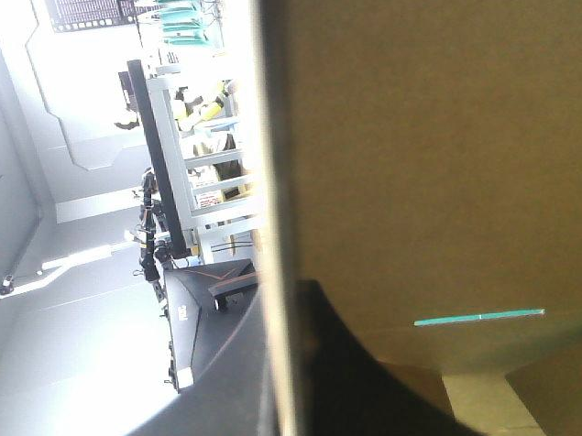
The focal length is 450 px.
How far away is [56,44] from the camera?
4476 millimetres

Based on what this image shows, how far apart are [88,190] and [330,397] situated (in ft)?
18.085

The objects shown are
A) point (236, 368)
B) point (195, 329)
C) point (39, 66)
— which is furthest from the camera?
point (39, 66)

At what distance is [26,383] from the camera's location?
3319 mm

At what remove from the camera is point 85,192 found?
5.086 meters

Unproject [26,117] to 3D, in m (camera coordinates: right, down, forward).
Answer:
(-2.737, -1.041, 4.672)

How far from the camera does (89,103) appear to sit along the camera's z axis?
185.72 inches

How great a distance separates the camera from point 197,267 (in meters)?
2.137

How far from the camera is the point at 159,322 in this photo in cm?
366.0

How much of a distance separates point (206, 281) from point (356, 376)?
1.997 metres

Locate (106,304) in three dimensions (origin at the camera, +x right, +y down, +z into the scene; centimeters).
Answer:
(-158.2, 74.2, 395.5)

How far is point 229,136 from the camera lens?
3633 mm

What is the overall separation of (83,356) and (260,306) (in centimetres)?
384.0

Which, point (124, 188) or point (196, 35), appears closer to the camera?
point (196, 35)

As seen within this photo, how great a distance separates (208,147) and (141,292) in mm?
1449

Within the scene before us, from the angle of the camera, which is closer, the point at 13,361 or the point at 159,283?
the point at 159,283

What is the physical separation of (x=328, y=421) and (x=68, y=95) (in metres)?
5.304

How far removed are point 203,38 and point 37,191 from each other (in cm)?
281.3

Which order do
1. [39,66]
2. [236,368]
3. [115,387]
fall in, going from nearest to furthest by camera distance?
[236,368] → [115,387] → [39,66]

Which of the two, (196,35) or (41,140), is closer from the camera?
(196,35)

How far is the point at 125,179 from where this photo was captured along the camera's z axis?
5089 mm

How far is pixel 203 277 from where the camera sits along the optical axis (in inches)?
81.03

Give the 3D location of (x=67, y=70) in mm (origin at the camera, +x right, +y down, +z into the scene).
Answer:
(-2272, -1509, 4571)
